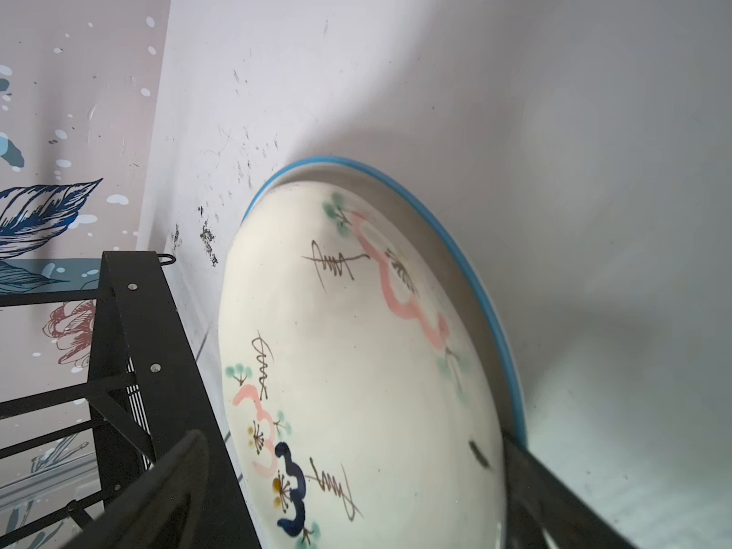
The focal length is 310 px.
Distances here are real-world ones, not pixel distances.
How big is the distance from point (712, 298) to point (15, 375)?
89.2cm

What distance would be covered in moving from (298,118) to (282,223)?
82 millimetres

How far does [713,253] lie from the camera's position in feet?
0.306

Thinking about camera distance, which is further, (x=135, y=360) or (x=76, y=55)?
(x=76, y=55)

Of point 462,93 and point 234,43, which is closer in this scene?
point 462,93

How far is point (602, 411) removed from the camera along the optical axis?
11.2 centimetres

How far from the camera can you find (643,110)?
10.0 centimetres

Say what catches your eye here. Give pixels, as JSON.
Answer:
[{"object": "patterned white plate", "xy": [363, 356]}]

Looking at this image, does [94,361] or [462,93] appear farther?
[94,361]

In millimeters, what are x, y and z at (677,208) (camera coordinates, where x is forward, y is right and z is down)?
(97, 93, -18)

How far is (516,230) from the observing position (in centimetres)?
12.5

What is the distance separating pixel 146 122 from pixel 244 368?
0.406 m

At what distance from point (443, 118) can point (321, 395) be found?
0.150 metres

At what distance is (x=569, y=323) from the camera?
0.116 metres

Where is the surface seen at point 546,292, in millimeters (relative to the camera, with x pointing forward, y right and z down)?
(120, 67, 6)

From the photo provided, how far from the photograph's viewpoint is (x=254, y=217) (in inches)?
7.22

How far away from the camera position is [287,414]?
197 mm

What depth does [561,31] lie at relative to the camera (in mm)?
111
